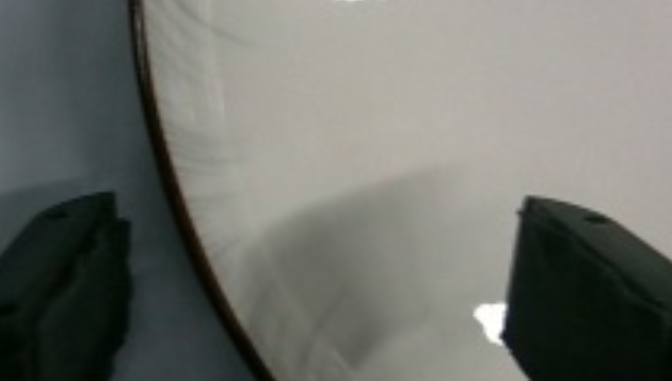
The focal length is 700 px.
Estimate the distance from the camera to point (449, 84). In centimeters, please. No need to be exact. Leave out the unit. -> 15
From the camera, how far is point (417, 286)? In centimeters, please. No need to be exact. Leave out the unit. -> 14
Determine whether point (315, 283) is located at a distance greater than 20 cm from the camera. -> no
